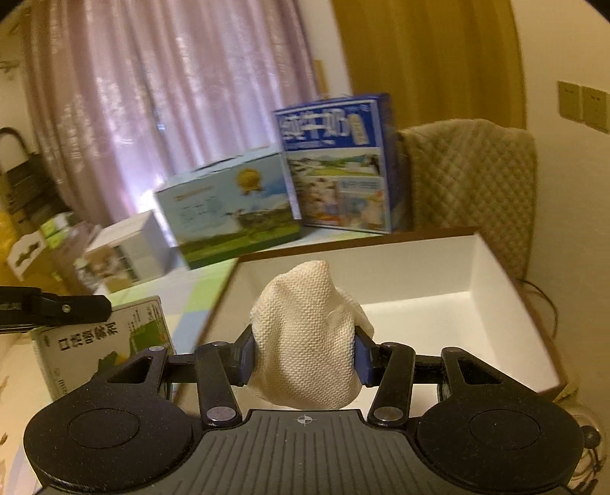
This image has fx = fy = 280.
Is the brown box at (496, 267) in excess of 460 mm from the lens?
nope
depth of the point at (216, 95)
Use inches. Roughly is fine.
about 48 in
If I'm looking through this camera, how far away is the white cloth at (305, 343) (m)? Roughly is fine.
about 0.12 m
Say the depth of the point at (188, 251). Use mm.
about 602 mm
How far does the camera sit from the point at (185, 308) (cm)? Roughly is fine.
about 52 cm
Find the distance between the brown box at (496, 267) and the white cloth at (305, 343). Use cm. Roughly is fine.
about 29 cm
